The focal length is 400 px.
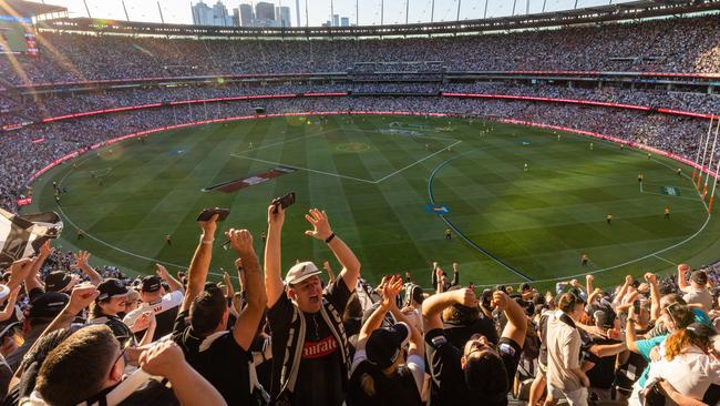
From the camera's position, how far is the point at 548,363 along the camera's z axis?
679cm

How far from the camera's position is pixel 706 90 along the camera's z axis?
56.0 meters

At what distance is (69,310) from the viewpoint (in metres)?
4.67

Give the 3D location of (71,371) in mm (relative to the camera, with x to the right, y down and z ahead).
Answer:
(-1989, 1157, 2729)

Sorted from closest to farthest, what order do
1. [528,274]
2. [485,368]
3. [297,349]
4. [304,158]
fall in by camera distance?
[485,368], [297,349], [528,274], [304,158]

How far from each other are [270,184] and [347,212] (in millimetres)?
11486

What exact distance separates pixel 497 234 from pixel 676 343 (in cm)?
2524

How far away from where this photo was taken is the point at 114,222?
33.0m

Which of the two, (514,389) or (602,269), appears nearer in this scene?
(514,389)

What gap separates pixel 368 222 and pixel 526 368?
2276 centimetres

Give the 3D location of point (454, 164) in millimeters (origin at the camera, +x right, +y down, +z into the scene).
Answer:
(11382, -4593, 47562)

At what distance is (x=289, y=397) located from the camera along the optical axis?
459 cm

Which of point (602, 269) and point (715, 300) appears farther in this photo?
point (602, 269)

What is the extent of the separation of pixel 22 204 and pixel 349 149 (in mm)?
36347

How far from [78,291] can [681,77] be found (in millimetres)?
75194

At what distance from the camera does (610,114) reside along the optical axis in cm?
6384

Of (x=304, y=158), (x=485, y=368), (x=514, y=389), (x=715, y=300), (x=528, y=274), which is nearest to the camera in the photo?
(x=485, y=368)

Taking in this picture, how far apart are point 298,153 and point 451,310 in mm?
50031

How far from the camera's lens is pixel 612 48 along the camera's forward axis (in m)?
71.2

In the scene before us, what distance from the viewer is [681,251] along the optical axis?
86.2 feet

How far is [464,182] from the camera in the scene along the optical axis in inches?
1622

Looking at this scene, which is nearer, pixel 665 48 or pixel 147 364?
pixel 147 364

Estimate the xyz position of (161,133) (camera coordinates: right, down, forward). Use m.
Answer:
(-34.98, -12.18, 69.62)
